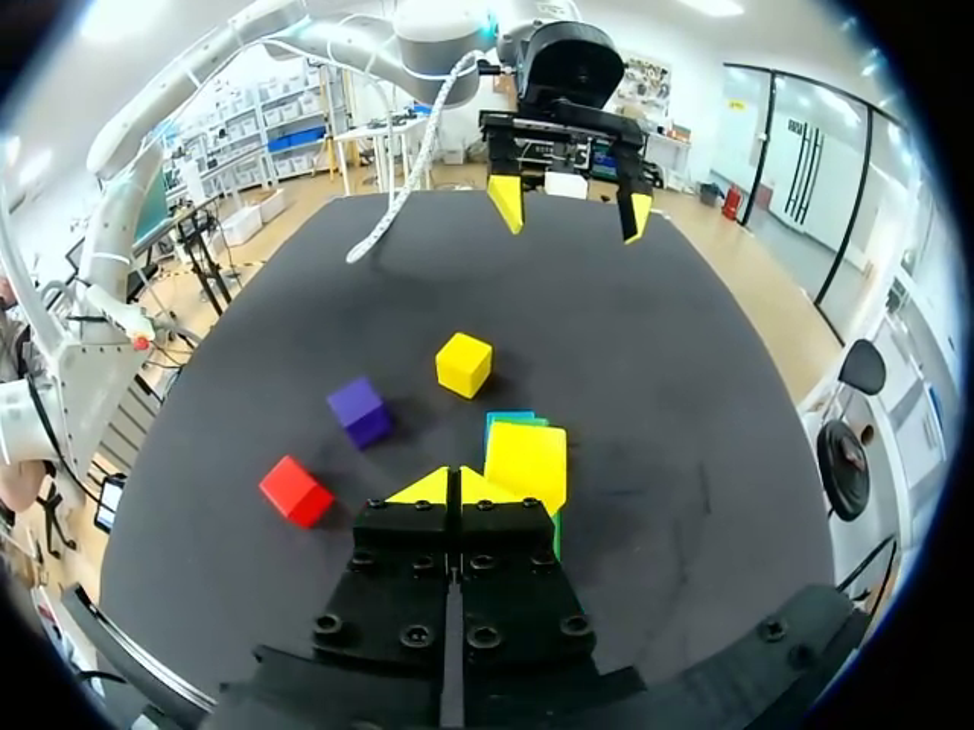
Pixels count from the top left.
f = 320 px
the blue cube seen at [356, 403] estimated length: 4.2 cm
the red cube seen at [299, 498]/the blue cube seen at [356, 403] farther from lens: the blue cube
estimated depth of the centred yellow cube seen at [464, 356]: 22.6 cm
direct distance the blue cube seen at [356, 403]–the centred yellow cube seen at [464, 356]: 8.1 cm
